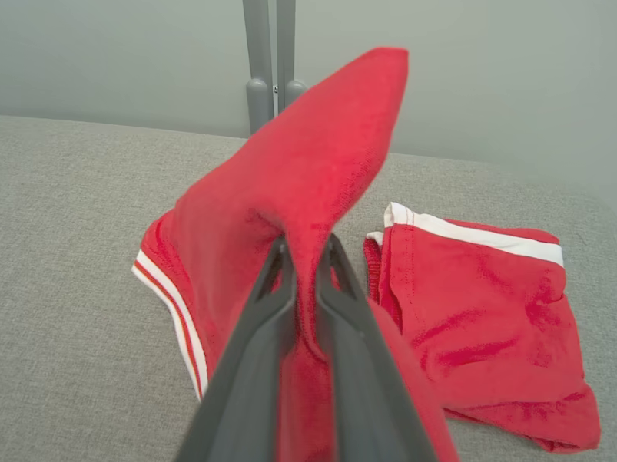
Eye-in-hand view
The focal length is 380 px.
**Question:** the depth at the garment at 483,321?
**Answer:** 27.7 centimetres.

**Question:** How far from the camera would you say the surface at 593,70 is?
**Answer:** 54.8 centimetres.

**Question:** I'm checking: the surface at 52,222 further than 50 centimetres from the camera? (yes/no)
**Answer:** No.

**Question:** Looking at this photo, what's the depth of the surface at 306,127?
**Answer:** 11.9 centimetres.

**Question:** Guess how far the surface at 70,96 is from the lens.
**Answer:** 70.8 centimetres.

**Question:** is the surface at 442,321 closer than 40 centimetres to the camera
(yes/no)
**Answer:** Yes.

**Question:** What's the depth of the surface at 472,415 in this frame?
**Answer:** 23.7 centimetres.

